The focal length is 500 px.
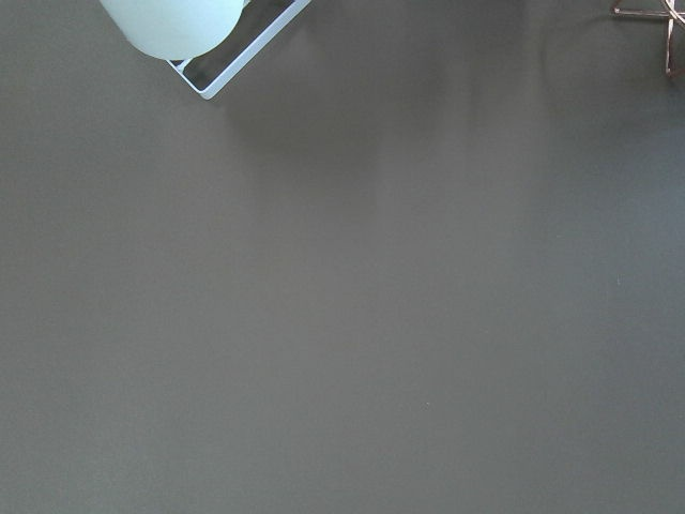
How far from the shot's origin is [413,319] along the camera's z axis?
1.140 feet

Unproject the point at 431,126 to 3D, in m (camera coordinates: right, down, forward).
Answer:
(0.062, -0.093, 0.349)

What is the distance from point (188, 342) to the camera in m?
0.35

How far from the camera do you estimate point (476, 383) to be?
0.34 m

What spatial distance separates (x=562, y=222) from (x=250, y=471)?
10.96 inches

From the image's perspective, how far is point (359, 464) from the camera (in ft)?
1.14

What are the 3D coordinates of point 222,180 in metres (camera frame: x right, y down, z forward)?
(-0.086, -0.057, 0.354)

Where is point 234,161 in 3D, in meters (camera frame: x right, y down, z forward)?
(-0.077, -0.070, 0.354)

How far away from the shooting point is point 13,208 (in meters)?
0.36

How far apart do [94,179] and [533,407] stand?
13.71 inches

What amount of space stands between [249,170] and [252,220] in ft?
0.12

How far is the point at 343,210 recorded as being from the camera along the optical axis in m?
0.35

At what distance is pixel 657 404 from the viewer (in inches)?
13.28

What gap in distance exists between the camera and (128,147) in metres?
0.36

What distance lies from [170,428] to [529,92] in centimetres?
34.5

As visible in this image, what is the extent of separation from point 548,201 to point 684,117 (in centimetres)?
11.0

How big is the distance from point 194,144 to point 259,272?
0.10m

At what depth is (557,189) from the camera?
13.58 inches
